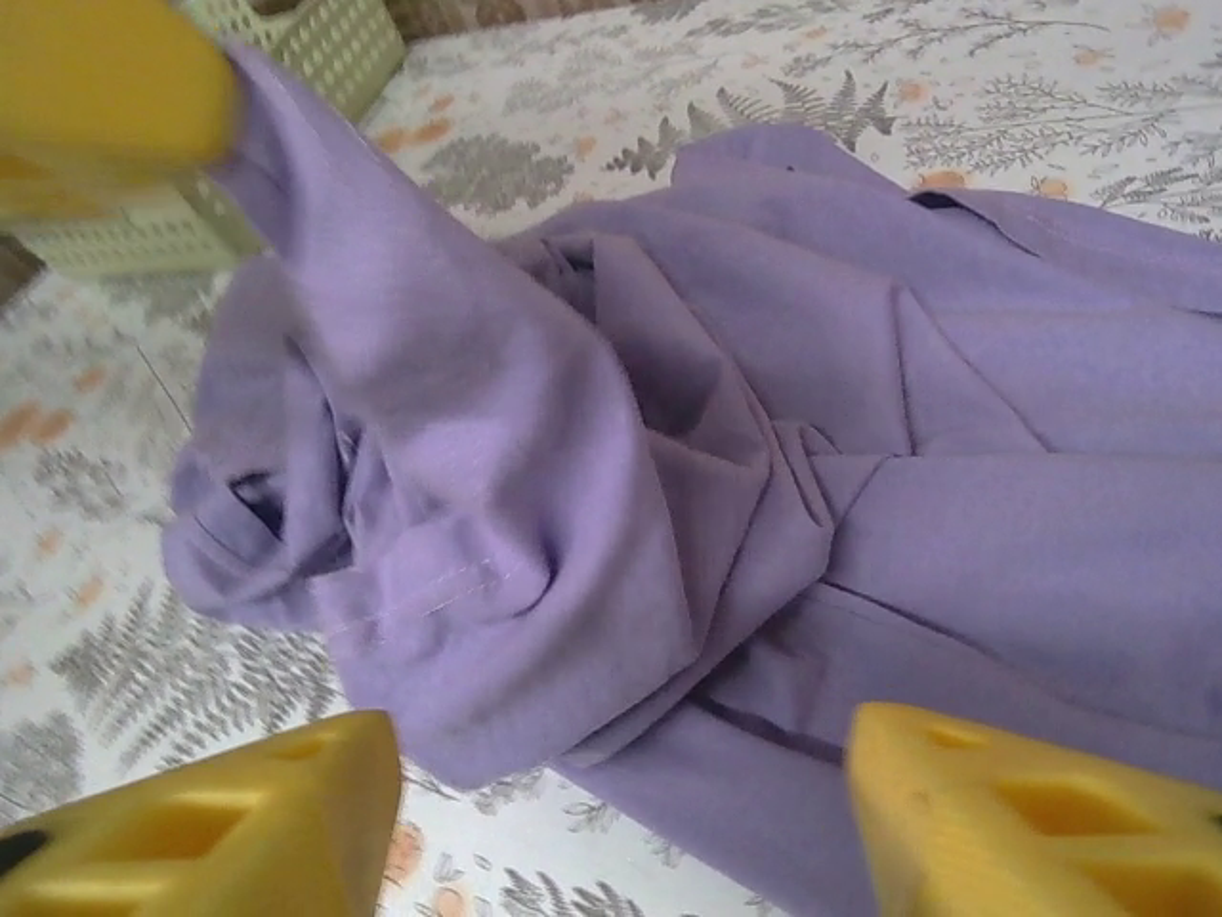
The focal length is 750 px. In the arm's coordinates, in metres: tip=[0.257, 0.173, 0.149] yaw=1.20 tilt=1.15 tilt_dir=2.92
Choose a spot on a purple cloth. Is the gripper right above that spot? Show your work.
Purple cloth: at (711, 463)
Spot straight below the gripper: (780, 900)
Error right in the image ≈ 0.003 m
Error up in the image ≈ 0.103 m
Image right, in the arm's axes = (cos(yaw), sin(yaw)) = (cos(1.20), sin(1.20)) = (0.362, 0.932)
Image up, in the arm's axes = (-sin(yaw), cos(yaw)) = (-0.932, 0.362)
Move = error right × image right + error up × image up = 0.003 × (0.362, 0.932) + 0.103 × (-0.932, 0.362) = (-0.095, 0.040) m
New position = tip + move = (0.257, 0.173) + (-0.095, 0.040) = (0.162, 0.213) m
Length of the move = √((-0.095)² + 0.040²) = 0.103 m
Lined up (within 0.02 m)? 0.103 ≥ 0.02, so no
